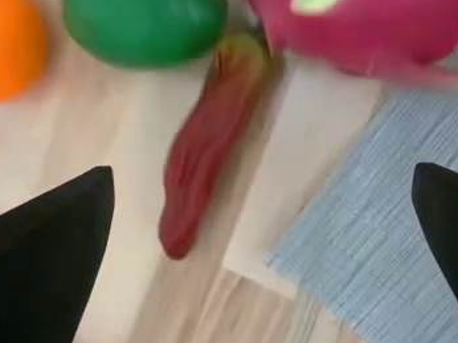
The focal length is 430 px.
(1) The dark red chili width?
Solution: About 2.9 centimetres
